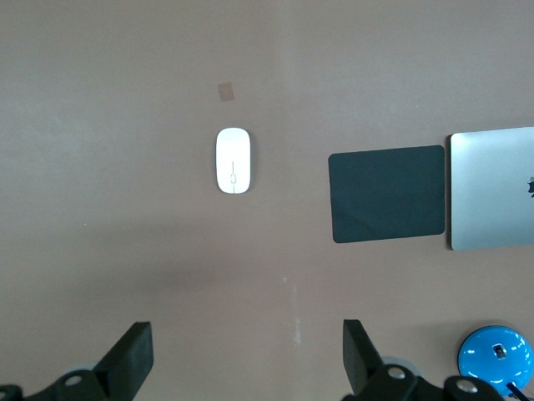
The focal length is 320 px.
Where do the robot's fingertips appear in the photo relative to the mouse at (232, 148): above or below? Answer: below
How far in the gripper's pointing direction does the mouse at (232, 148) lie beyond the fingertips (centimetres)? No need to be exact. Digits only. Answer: 40
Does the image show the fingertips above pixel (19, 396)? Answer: yes
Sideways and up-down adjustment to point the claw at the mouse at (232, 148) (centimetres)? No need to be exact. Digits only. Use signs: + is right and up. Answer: (-5, 12)
